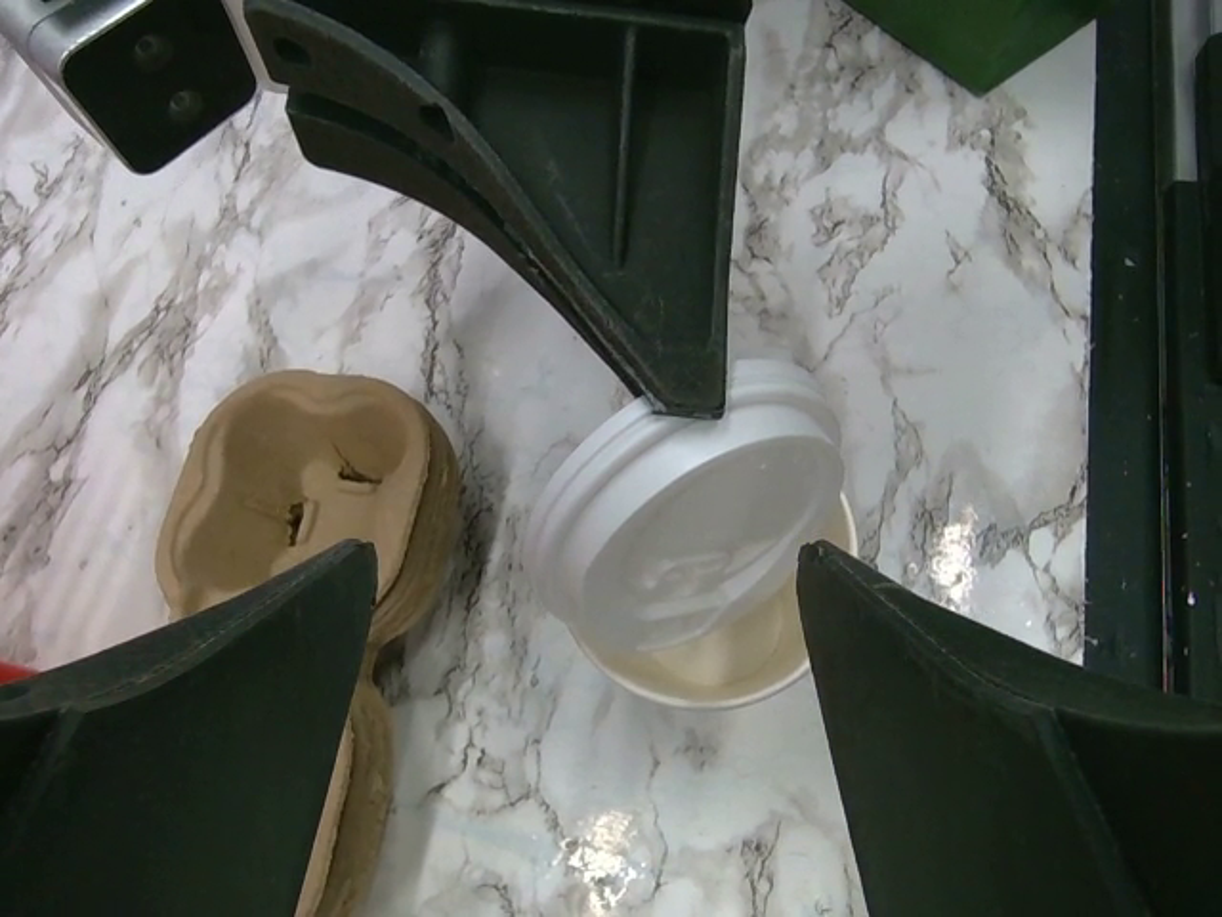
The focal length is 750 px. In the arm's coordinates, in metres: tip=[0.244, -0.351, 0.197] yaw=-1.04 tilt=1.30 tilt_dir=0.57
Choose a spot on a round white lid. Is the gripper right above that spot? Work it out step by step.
Round white lid: at (673, 524)
Where the gripper would land: (607, 597)
Error right in the image: about 0.016 m
Error up in the image: about 0.014 m
Image right, in the arm's axes = (cos(yaw), sin(yaw)) = (cos(-1.04), sin(-1.04)) = (0.506, -0.862)
Image up, in the arm's axes = (-sin(yaw), cos(yaw)) = (0.862, 0.506)
Move = error right * image right + error up * image up = 0.016 * (0.506, -0.862) + 0.014 * (0.862, 0.506) = (0.020, -0.007) m
New position = tip + move = (0.244, -0.351) + (0.020, -0.007) = (0.264, -0.358) m
Length of the move = sqrt(0.020^2 + (-0.007)^2) = 0.021 m
Lined up (within 0.02 m)? 0.021 >= 0.02, so no
